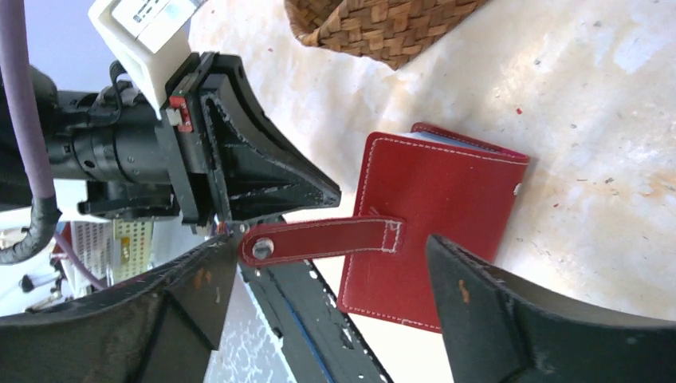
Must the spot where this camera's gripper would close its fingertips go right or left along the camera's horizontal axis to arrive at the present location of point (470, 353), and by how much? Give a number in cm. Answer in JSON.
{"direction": "right", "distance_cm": 4.3}

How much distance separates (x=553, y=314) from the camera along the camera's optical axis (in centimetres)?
6.8

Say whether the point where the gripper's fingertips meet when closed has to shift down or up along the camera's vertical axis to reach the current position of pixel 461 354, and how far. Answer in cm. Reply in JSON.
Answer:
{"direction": "down", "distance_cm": 3.0}

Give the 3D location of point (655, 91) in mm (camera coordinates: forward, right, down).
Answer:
(135, 126, -41)

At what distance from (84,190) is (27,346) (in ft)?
1.156

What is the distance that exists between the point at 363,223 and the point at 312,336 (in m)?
0.201

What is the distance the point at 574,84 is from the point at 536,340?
137mm

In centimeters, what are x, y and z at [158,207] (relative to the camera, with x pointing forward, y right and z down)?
(36.4, -19.1, 1.4)

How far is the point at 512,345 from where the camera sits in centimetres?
7.7

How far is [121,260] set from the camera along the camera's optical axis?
2.597 feet

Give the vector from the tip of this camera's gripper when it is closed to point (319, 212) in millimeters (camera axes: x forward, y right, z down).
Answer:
(166, -13, -3)

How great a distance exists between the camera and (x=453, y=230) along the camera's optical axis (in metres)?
0.182

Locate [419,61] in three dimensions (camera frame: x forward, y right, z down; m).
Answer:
(0.219, 0.052, -0.084)

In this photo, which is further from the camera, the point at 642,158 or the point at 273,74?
the point at 273,74

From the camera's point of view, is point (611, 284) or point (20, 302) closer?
point (611, 284)

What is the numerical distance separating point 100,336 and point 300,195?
183mm

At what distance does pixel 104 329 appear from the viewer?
0.065 metres

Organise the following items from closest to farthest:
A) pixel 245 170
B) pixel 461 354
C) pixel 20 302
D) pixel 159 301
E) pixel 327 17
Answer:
pixel 159 301 < pixel 461 354 < pixel 327 17 < pixel 245 170 < pixel 20 302

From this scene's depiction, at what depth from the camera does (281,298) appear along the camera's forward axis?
365mm

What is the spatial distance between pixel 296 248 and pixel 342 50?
114 mm

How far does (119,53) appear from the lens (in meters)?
0.155

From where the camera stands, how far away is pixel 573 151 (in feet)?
0.518

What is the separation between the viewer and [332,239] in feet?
0.552

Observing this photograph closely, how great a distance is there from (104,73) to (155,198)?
0.358 meters

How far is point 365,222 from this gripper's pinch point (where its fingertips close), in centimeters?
3.3

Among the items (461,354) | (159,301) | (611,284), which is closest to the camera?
(159,301)

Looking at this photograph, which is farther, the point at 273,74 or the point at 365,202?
the point at 273,74
